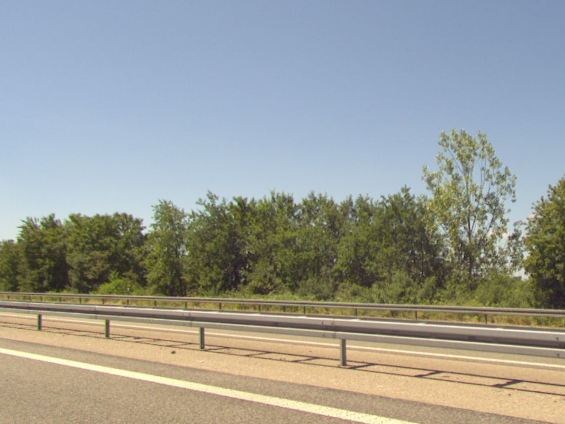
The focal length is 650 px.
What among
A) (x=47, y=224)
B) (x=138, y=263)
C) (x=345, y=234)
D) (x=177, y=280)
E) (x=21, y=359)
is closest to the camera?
(x=21, y=359)

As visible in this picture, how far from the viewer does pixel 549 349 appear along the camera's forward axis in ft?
24.3

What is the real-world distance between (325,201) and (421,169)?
42.3 feet

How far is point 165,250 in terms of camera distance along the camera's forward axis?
56645mm

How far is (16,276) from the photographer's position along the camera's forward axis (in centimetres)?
8033

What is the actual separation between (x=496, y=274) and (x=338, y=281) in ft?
46.1

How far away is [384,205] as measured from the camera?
1497 inches

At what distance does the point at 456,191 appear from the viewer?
117ft

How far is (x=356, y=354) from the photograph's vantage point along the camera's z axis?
12506mm

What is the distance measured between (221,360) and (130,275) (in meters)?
54.1

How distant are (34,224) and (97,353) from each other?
2580 inches

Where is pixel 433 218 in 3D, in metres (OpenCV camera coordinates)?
(9.15, 0.33, 38.77)

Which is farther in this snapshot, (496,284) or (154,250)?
(154,250)

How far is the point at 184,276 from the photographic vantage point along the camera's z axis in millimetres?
56318

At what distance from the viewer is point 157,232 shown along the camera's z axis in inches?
2331

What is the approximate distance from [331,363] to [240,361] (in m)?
1.63

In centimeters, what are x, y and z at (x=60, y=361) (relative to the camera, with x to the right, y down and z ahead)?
(-393, 261, 1201)

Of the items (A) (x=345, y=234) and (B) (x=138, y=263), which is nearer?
(A) (x=345, y=234)

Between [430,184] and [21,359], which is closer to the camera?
[21,359]

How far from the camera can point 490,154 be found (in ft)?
121

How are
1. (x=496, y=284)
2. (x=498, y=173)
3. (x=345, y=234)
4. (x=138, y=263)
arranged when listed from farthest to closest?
(x=138, y=263) > (x=345, y=234) > (x=498, y=173) > (x=496, y=284)

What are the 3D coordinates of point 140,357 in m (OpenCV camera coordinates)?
(-2.58, 2.61, 12.17)

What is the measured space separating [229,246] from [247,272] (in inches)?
145
